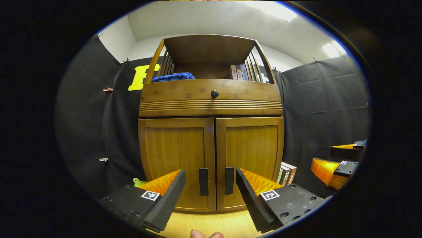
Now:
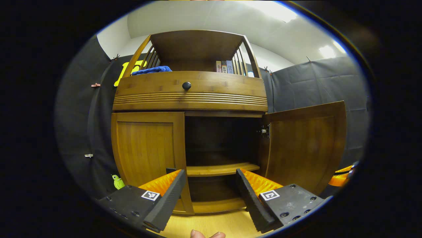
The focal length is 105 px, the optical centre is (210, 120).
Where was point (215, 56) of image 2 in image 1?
[228, 59]
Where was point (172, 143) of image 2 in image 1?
[203, 146]
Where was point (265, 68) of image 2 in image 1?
[274, 68]
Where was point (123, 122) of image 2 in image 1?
[152, 128]
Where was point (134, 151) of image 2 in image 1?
[164, 155]
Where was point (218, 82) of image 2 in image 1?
[241, 89]
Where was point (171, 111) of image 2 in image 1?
[201, 117]
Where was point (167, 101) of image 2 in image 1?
[197, 108]
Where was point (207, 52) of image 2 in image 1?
[220, 56]
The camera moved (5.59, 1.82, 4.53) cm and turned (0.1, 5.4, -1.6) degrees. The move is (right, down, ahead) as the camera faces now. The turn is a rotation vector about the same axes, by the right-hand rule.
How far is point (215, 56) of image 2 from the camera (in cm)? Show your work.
Same point in image 1: (228, 59)
Lens distortion: too large to triangulate
Depth by eye ≈ 68.3 cm
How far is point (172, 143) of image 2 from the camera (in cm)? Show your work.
Same point in image 1: (203, 146)
Lens distortion: too large to triangulate
Depth by eye ≈ 30.1 cm
